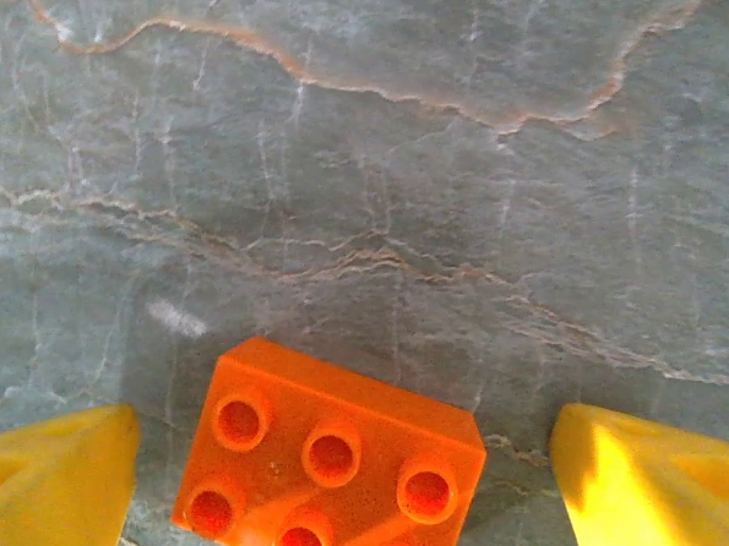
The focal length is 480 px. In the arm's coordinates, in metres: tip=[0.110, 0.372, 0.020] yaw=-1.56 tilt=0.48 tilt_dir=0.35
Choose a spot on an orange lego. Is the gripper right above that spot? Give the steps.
Orange lego: pixel (313, 454)
Where the gripper would land: (348, 429)
Error right in the picture ≈ -0.003 m
Error up in the picture ≈ 0.002 m
Picture right, in the arm's axes = (cos(yaw), sin(yaw)) = (cos(-1.56), sin(-1.56)) = (0.011, -1.000)
Picture up, in the arm's axes = (-sin(yaw), cos(yaw)) = (1.000, 0.011)
Move = error right × picture right + error up × picture up = -0.003 × (0.011, -1.000) + 0.002 × (1.000, 0.011) = (0.002, 0.003) m
Goal = tip + move = (0.110, 0.372) + (0.002, 0.003) = (0.112, 0.375) m
Distance to move = √(0.002² + 0.003²) = 0.004 m
Lined up (within 0.02 m)? 0.004 < 0.02, so yes
